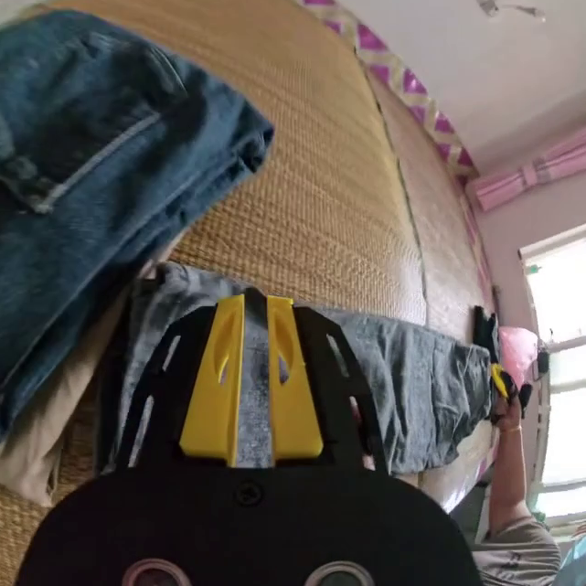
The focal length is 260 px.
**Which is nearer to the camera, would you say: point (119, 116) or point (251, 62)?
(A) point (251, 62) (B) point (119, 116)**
B

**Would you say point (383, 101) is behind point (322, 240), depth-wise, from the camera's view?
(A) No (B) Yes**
B

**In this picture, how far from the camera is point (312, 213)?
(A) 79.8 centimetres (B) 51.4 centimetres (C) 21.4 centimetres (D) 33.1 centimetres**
D

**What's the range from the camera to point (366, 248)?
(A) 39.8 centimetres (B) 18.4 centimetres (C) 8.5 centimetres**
A

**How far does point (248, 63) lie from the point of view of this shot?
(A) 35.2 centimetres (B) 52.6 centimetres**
A

